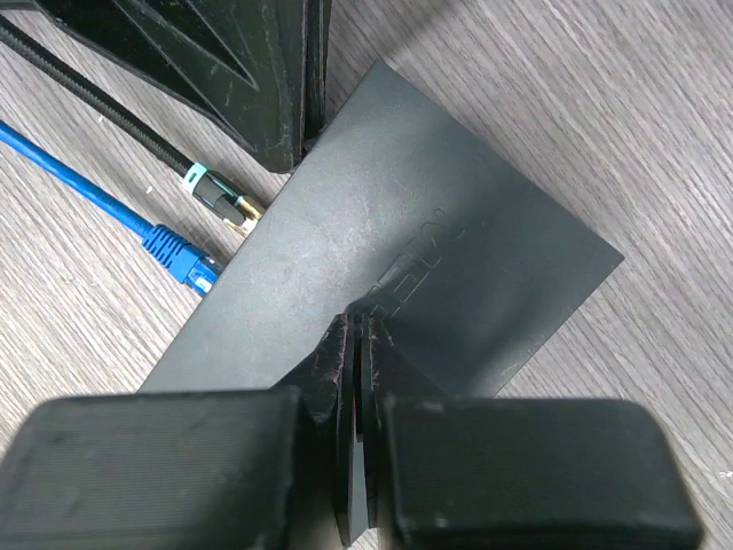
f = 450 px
Input: Between pixel (656,199) and pixel (136,44), which is at greater depth?
Output: pixel (656,199)
Input: Say the depth of pixel (521,34).
Output: ~15.5 cm
Input: depth from camera for pixel (426,228)
Output: ~14.4 cm
Input: How far is pixel (370,81) from where the picture was taken?
Output: ~14.0 cm
Input: For this image, determine the depth of pixel (280,109).
Output: ~12.7 cm
